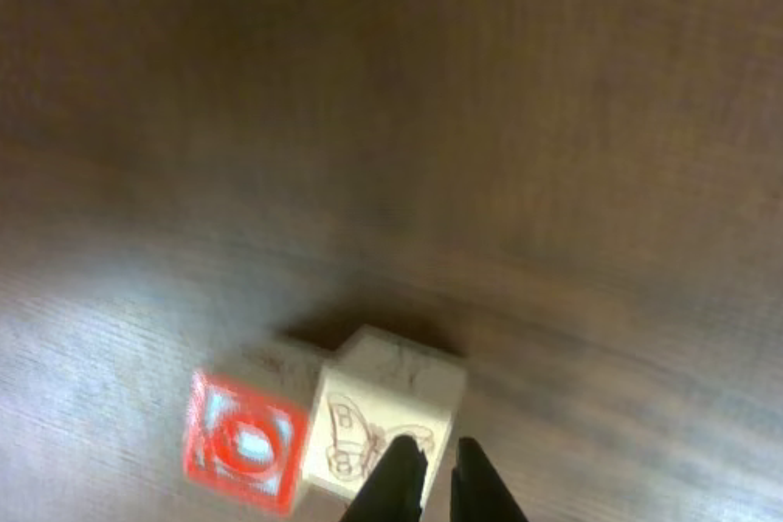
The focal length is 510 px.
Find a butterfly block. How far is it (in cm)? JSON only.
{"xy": [391, 389], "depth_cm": 11.5}
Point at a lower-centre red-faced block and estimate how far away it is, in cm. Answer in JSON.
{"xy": [245, 426], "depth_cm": 11.9}
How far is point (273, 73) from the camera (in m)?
0.131
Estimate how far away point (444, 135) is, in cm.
12.6
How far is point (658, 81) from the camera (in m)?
0.115
